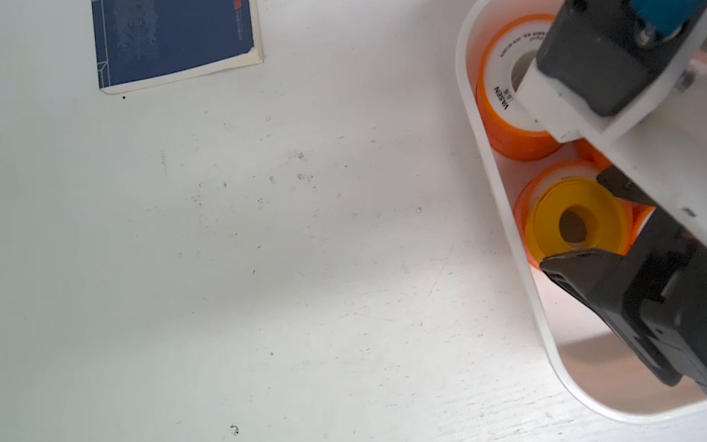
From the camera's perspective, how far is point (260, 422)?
0.930 ft

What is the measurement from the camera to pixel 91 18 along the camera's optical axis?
36.0 cm

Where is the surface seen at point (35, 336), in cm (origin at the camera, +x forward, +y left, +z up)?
(33.4, 23.9, -8.5)

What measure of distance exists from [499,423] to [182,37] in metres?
0.357

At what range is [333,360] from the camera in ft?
0.910

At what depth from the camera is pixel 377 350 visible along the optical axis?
0.271 m

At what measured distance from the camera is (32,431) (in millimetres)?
324

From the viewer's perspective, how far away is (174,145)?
329 mm

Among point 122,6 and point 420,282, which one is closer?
point 420,282

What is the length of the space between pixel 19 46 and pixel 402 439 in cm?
42.2

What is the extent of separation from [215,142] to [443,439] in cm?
26.6

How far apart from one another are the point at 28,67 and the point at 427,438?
0.416 meters

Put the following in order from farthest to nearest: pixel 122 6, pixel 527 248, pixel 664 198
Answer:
pixel 122 6 > pixel 527 248 > pixel 664 198

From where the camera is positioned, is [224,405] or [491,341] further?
[224,405]

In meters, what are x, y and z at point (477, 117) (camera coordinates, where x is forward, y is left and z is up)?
(0.212, -0.070, 0.054)

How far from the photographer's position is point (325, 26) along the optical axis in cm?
31.4

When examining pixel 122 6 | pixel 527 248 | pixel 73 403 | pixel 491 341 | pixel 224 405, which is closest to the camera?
pixel 527 248

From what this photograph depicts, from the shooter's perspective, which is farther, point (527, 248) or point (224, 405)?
point (224, 405)

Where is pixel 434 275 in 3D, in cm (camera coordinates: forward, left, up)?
(26.9, -5.9, -3.7)

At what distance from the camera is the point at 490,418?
246 millimetres

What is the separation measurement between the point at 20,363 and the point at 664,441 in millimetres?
474

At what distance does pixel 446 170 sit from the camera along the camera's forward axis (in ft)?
0.910

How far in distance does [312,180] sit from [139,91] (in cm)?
15.6
